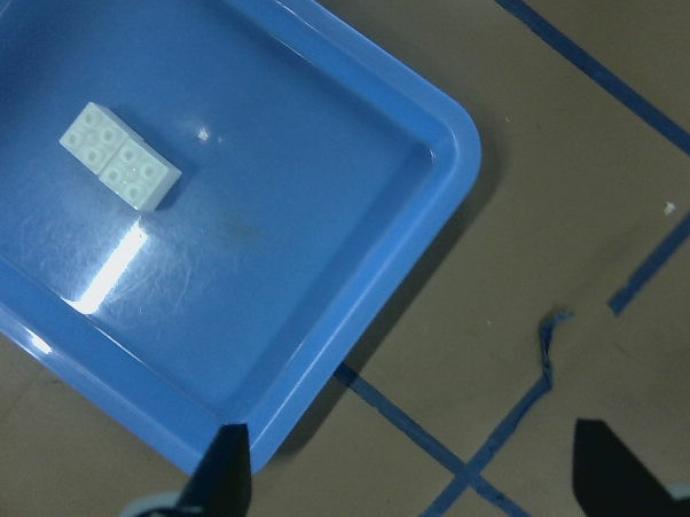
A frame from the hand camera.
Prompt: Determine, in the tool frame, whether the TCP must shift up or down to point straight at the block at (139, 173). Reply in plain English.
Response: For pointing at the block at (139, 173), the required vertical shift in gripper coordinates is up.

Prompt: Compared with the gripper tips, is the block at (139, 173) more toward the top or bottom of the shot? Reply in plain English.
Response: The block at (139, 173) is nearer the top of the shot than the gripper tips.

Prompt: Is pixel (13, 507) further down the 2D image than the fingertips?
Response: Yes.

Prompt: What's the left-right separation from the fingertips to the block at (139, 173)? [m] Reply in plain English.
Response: The sideways correction needed to align the end effector with the block at (139, 173) is 0.150 m left.

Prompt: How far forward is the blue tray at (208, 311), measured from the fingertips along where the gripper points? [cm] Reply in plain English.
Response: In the gripper's forward direction, the gap from the tips to the blue tray at (208, 311) measures 17.9 cm.

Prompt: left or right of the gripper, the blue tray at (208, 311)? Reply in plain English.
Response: The blue tray at (208, 311) lies to the gripper's left.

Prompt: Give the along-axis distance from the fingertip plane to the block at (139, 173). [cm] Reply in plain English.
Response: To be level with the block at (139, 173), the gripper must still advance 16.8 cm.

